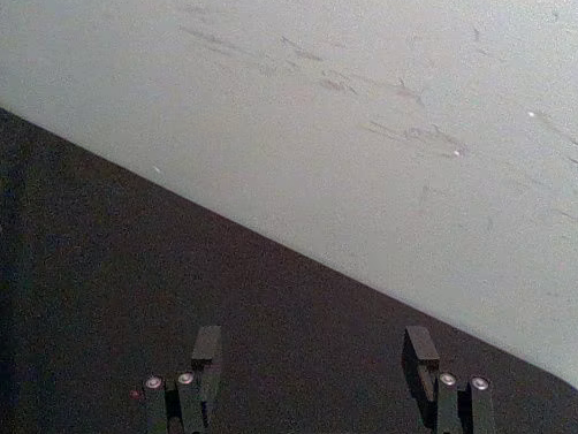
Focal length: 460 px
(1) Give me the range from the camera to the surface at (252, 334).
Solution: roughly 338 mm
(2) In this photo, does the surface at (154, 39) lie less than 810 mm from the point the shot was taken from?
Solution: yes
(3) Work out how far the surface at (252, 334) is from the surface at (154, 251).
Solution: roughly 110 mm
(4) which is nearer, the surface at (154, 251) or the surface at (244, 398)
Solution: the surface at (244, 398)
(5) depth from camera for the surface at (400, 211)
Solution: roughly 413 mm
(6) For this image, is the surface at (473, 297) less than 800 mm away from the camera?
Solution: yes
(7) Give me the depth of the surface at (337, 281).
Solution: roughly 428 mm
